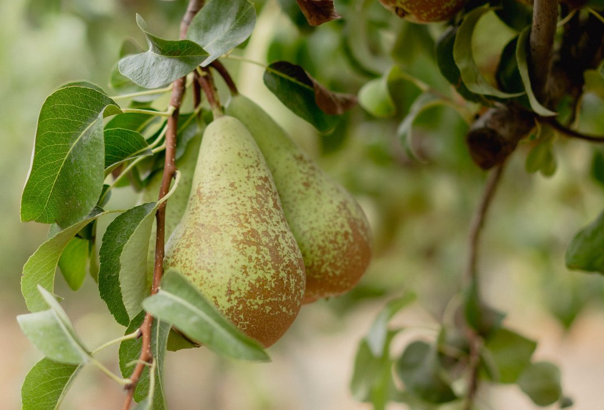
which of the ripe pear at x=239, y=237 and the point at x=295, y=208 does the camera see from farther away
The point at x=295, y=208.
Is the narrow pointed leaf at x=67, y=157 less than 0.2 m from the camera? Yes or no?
No.
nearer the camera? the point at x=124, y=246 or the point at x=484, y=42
The point at x=124, y=246.
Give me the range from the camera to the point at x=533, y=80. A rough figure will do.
0.49 m.
